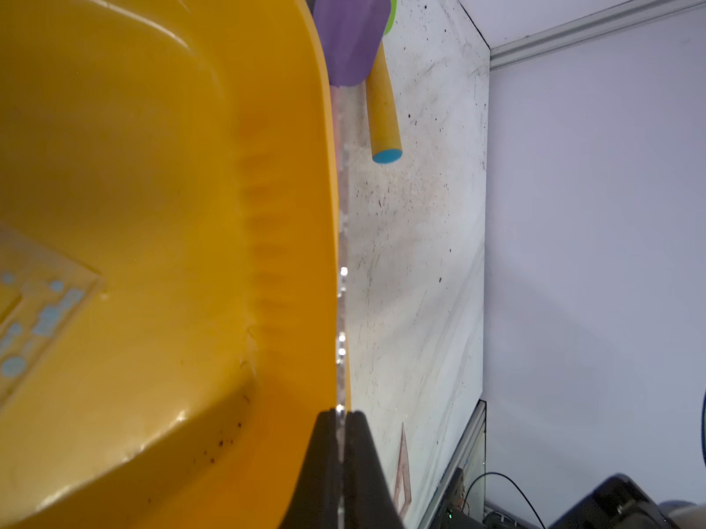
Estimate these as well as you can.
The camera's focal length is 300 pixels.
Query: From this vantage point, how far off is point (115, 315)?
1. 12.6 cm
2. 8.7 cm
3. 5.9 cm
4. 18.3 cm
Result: 1. 12.6 cm
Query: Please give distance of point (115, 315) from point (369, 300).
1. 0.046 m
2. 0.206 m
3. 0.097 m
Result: 2. 0.206 m
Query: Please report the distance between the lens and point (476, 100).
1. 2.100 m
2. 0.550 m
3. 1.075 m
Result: 2. 0.550 m
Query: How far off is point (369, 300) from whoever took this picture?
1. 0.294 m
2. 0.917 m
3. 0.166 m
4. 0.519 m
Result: 1. 0.294 m
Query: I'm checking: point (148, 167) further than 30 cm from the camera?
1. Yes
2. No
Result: 2. No
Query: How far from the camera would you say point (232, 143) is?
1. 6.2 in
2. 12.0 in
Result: 1. 6.2 in
